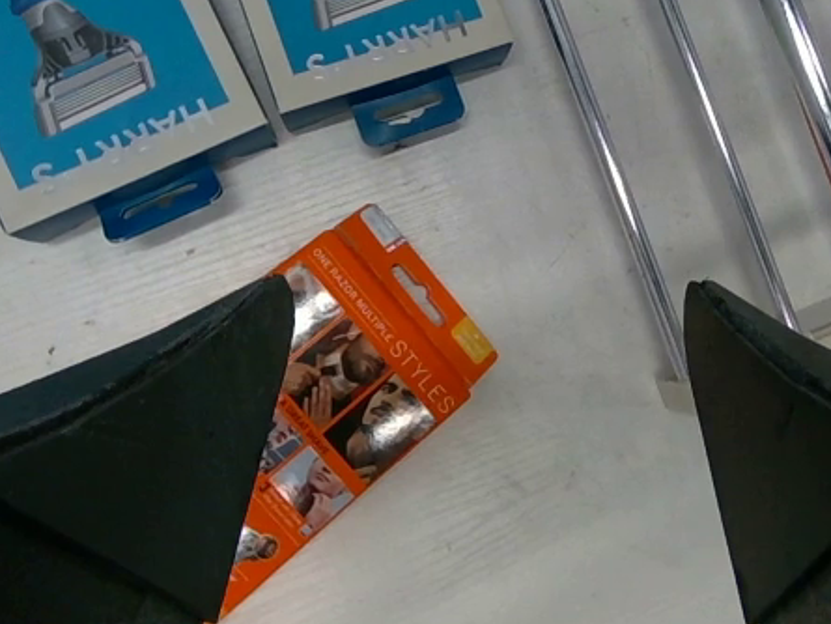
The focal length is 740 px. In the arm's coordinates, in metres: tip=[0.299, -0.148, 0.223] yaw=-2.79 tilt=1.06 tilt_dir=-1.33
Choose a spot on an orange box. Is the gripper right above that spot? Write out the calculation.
Orange box: pixel (361, 376)
Where the gripper would land: (427, 314)
Offset right in the picture ≈ -0.028 m
Offset up in the picture ≈ -0.028 m
Picture right, in the arm's axes = (cos(yaw), sin(yaw)) = (cos(-2.79), sin(-2.79)) = (-0.939, -0.344)
Picture up, in the arm's axes = (-sin(yaw), cos(yaw)) = (0.344, -0.939)
Move = offset right × picture right + offset up × picture up = -0.028 × (-0.939, -0.344) + (-0.028) × (0.344, -0.939) = (0.017, 0.036) m
Goal = tip + move = (0.299, -0.148) + (0.017, 0.036) = (0.316, -0.112) m
Distance to move = √(0.017² + 0.036²) = 0.040 m
Lined up (within 0.02 m)? 0.040 ≥ 0.02, so no
